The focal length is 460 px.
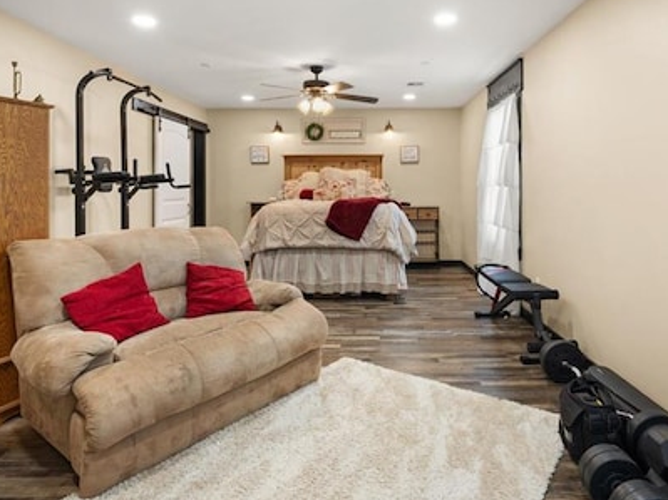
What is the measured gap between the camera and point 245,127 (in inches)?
291

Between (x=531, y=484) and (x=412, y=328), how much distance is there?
7.37ft

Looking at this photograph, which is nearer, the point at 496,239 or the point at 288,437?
the point at 288,437

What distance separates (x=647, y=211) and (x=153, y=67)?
4.69 m

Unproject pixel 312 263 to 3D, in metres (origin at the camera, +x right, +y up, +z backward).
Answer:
(-0.23, -0.14, -5.43)

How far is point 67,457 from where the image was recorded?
2169 mm

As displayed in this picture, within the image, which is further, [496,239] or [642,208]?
[496,239]

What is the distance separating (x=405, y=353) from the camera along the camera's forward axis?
3540 mm

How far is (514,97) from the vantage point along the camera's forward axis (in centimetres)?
427

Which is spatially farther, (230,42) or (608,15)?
(230,42)

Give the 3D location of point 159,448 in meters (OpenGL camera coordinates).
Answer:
(-0.76, -0.88, -2.17)

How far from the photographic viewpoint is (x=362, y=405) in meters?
2.71

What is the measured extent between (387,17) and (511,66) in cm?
181

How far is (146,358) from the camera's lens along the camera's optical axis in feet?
7.04

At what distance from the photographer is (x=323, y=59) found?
4.39 metres

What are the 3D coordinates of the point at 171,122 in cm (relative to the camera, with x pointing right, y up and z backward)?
(-216, 174, -621)

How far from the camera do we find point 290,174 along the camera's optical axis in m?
7.39

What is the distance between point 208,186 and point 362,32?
458cm

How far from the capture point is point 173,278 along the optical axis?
303 centimetres

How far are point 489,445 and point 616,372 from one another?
3.76 ft

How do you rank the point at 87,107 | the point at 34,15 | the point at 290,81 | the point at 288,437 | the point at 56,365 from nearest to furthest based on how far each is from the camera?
1. the point at 56,365
2. the point at 288,437
3. the point at 34,15
4. the point at 87,107
5. the point at 290,81

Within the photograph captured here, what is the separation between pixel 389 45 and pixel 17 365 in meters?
3.49

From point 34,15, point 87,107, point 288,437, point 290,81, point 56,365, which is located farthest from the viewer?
point 290,81
